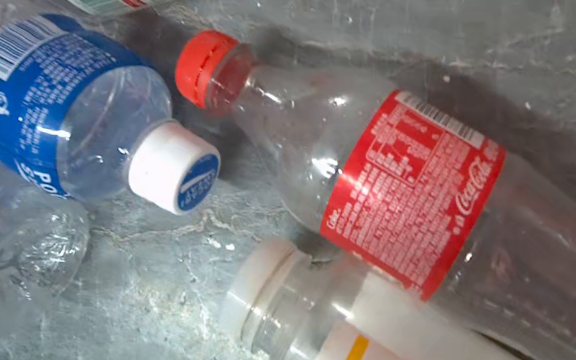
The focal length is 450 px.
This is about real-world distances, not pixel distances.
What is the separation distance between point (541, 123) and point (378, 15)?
0.292ft

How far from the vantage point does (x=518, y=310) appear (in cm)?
13.9

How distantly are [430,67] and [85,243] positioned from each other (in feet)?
0.603

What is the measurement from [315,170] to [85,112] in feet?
0.292

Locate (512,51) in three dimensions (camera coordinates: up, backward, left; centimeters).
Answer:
(5.5, -18.9, -10.3)

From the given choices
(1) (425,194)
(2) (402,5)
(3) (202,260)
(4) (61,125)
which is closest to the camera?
(1) (425,194)

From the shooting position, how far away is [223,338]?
0.735 feet

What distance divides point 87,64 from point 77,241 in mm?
90

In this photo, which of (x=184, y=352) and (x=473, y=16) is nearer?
(x=473, y=16)

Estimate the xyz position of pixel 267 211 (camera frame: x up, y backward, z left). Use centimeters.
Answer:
(-1.3, -22.1, 0.8)

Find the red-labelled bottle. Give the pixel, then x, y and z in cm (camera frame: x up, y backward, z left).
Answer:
[411, 189], at (-0.3, -14.1, -4.0)

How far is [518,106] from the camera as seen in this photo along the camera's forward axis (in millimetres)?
187

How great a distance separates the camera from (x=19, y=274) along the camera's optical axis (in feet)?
0.737

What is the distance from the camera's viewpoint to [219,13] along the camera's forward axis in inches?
9.21

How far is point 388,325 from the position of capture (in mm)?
153

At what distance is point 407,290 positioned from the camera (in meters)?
0.156

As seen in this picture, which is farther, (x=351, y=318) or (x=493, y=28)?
(x=493, y=28)

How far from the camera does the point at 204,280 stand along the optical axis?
22.9 centimetres
